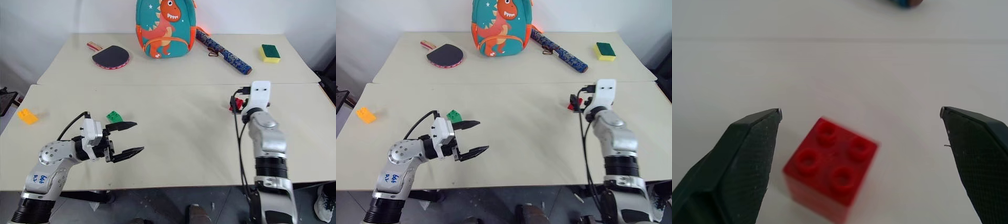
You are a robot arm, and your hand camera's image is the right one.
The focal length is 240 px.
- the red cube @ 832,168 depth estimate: 104 millimeters
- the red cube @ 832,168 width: 33 millimeters
